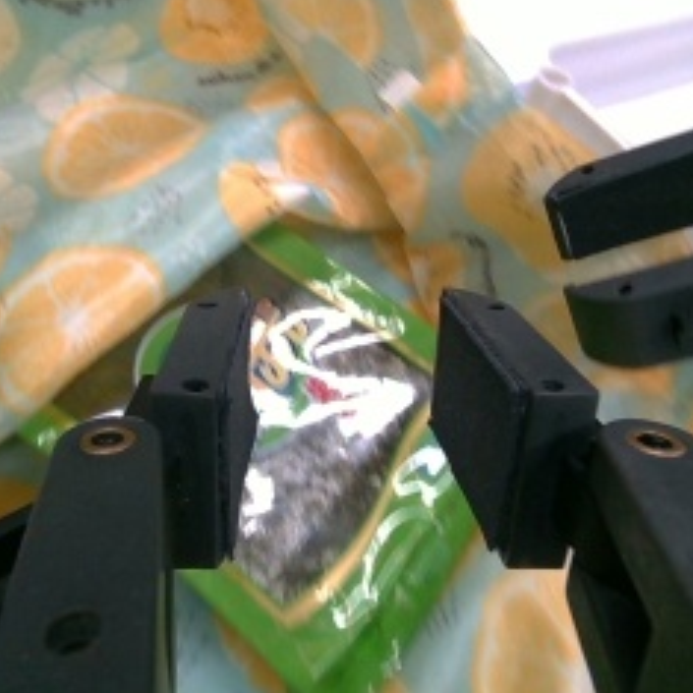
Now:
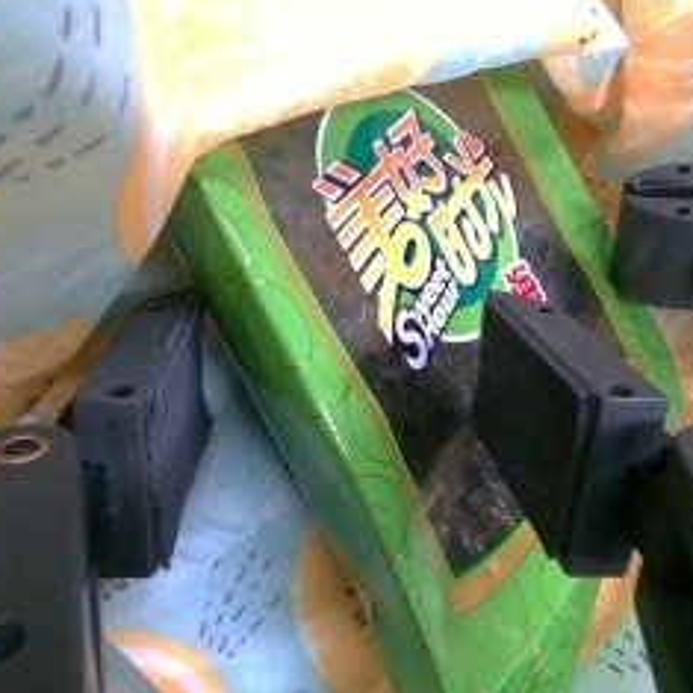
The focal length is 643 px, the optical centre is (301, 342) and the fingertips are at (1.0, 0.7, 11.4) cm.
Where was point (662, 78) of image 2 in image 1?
[392, 177]
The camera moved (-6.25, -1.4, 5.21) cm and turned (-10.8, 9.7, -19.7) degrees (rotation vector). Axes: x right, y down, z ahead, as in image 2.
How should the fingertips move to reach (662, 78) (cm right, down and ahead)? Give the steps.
Match in image 1: (392, 177)
Lens distortion: small
Corrected for the turn = (392, 177) rotated by (10.8, -9.7, 19.7) degrees = (361, 71)
Shift in x = 361 - 662 = -301 px
Pixels from centre = 361 - 301 = 60 px
Depth = (focal length · move right - pixels from centre · move ahead) / shift = (643 · (-6.25) - 60 · 5.21) / (-301) = (-4018.75 - 312.6) / (-301) = -4331.35 / (-301) = 14.4 cm
Right of the camera = (x - centre x) · depth / focal length = (662 - 301) · 14.4 / 643 = 8.1 cm
Down from the camera = (y - centre y) · depth / focal length = (78 - 342) · 14.4 / 643 = -5.9 cm
Offset = (right, down, depth) - fingertips = (8.1, -5.9, 14.4) - (1.0, 0.7, 11.4) = (7.1, -6.6, 3.0) cm
Between the fingers? no
